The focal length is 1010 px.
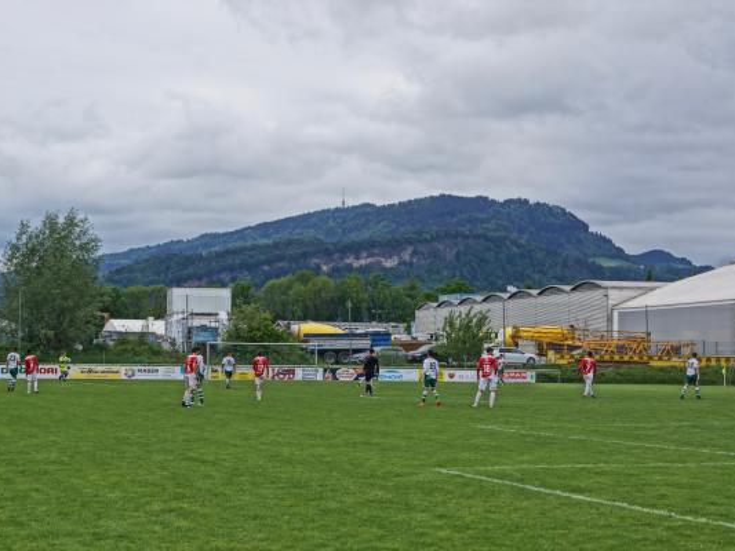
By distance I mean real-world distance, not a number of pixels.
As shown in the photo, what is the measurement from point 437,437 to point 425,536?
11.4 m

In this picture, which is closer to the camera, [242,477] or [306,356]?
[242,477]

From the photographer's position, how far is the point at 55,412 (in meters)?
30.4

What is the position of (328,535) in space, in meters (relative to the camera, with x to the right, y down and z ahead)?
(-0.42, 2.85, 11.04)

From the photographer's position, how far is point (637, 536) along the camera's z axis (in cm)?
1096

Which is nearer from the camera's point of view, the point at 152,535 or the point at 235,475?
the point at 152,535

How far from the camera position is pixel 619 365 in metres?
73.7

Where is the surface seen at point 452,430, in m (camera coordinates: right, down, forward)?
(2.07, 3.76, 24.36)

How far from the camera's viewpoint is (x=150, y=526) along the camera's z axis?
37.6 feet

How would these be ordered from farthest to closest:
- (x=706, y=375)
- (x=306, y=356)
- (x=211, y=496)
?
(x=306, y=356), (x=706, y=375), (x=211, y=496)

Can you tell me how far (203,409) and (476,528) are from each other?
2186 cm

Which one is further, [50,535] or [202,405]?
[202,405]

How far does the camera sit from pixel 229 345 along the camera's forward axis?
7157 cm

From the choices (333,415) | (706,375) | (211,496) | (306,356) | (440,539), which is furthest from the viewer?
(306,356)

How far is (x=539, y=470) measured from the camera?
54.4ft

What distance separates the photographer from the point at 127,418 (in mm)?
28097

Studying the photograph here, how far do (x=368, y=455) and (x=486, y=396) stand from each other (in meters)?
26.7

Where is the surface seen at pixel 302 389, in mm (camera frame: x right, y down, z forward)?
(-3240, 5693, 50412)

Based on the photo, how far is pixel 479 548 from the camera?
34.0ft

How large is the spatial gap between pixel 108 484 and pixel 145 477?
0.83 metres

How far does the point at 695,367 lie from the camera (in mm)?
43493

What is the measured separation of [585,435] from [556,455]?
14.5 feet

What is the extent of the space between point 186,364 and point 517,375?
35.7m
